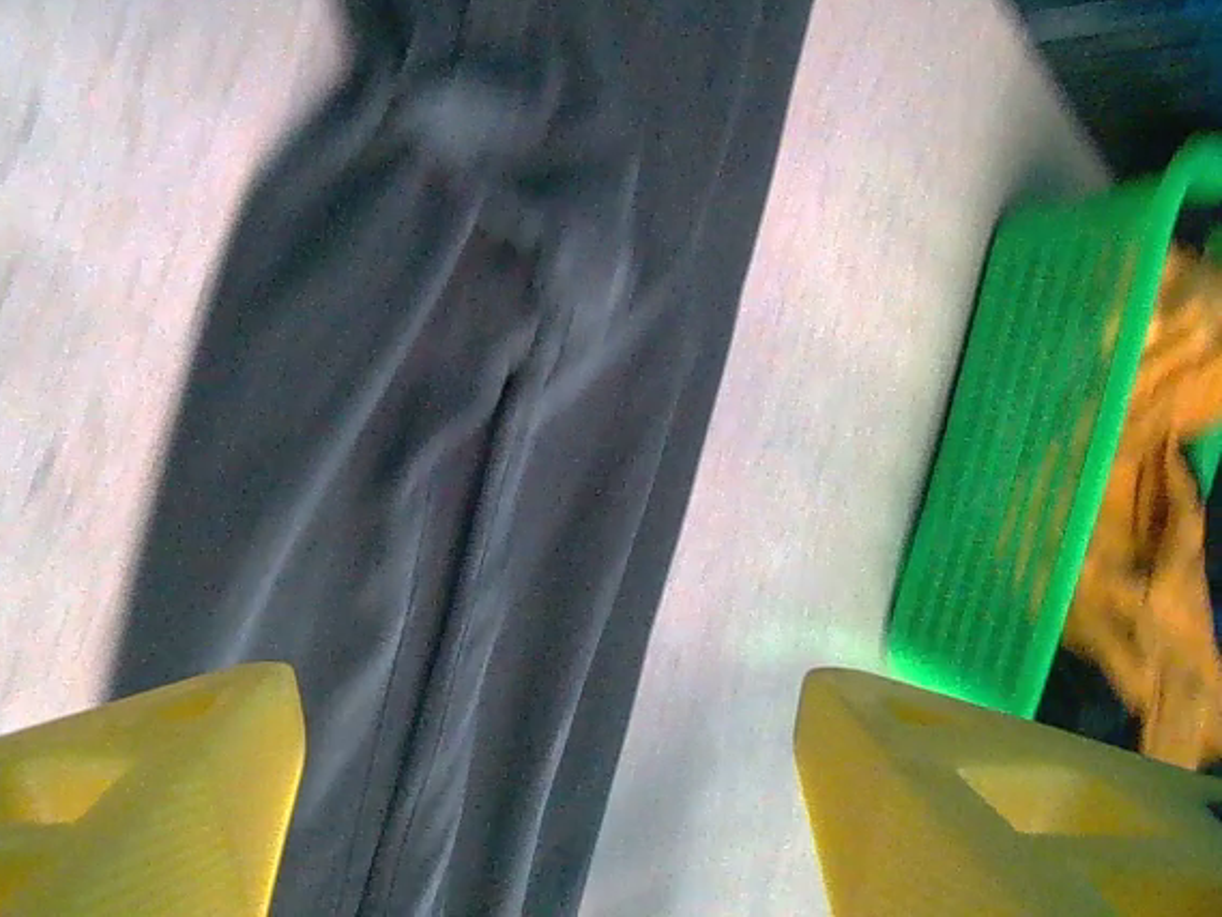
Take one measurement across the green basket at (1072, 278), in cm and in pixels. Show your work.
Actual size ≈ 9.5 cm
Edge pixels: (961, 371), (1119, 428)
Size in the image = √((1119 − 961)² + (428 − 371)²) = 168 px
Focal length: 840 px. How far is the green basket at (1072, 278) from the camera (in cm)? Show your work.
Distance from the camera = focal length × actual size / size in the image = 840 × 9.5 / 168 = 47.5 cm
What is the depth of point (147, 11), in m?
0.196
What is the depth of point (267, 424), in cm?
23.3
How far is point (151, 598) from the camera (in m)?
0.222
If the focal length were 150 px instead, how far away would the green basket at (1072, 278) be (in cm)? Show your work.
Distance from the camera = focal length × actual size / size in the image = 150 × 9.5 / 168 = 8.5 cm
